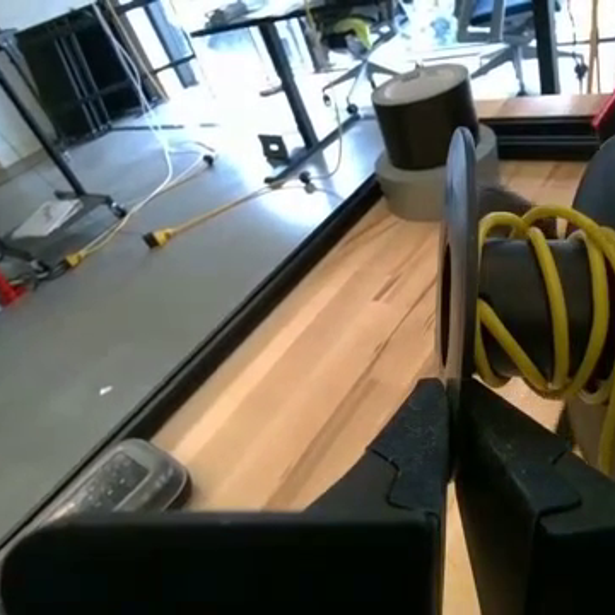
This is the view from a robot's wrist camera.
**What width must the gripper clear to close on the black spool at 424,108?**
About 3.8 in, judging by the image.

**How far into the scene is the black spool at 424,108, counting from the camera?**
Its depth is about 21.1 in.

